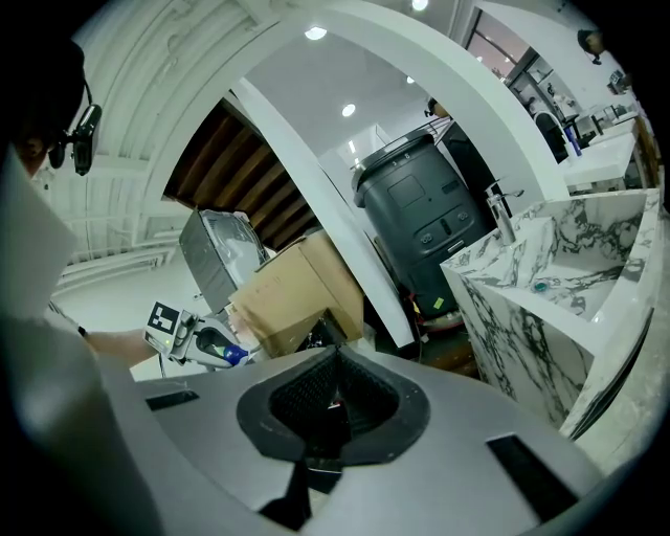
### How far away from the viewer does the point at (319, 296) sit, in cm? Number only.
59.5

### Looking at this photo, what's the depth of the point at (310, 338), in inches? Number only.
16.7

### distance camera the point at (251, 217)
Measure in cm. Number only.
211.0

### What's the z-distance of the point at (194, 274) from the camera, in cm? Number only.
114.8

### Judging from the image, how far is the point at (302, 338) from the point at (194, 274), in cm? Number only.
142.6

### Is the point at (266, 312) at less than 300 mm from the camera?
no

